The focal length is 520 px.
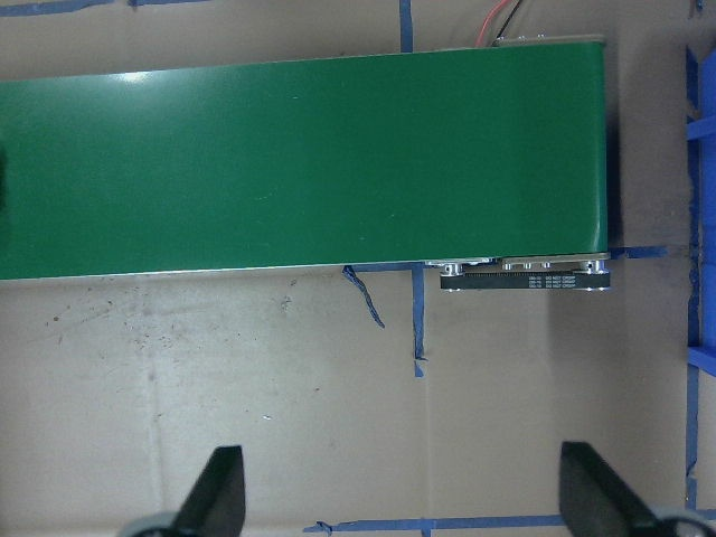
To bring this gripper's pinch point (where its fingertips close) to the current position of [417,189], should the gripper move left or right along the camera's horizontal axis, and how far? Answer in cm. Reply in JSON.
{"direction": "right", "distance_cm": 3.1}

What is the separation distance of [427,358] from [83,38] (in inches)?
16.35

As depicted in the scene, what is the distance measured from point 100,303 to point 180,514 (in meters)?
0.41

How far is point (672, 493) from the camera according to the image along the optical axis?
0.47 m

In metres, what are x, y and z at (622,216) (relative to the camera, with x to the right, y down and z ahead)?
(0.226, -0.045, 0.448)

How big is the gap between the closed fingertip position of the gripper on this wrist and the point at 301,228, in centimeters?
25.3

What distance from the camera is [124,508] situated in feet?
1.62

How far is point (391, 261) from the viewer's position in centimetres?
38.9

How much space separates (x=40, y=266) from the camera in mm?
398

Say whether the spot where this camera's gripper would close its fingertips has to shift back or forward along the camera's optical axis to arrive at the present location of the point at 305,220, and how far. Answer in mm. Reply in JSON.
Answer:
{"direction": "forward", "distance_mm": 230}

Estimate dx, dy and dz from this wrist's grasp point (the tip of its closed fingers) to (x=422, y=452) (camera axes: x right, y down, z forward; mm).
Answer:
(45, 110, 315)

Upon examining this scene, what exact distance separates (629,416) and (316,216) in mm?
332

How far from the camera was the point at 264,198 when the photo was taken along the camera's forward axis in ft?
1.28

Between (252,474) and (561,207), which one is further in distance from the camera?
(252,474)

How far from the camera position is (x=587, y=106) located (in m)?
0.38

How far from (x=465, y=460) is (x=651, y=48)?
1.284 ft

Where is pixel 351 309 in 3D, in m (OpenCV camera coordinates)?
(-0.008, 0.037, 0.467)

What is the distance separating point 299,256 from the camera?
391 millimetres

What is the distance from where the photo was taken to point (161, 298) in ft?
1.55

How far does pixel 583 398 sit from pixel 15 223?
493mm

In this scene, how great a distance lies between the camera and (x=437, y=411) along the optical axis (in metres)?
0.47

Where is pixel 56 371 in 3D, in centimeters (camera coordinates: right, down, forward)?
(-28.3, 9.6, 48.3)

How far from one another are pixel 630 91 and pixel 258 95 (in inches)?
12.17

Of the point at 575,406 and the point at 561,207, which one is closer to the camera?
the point at 561,207
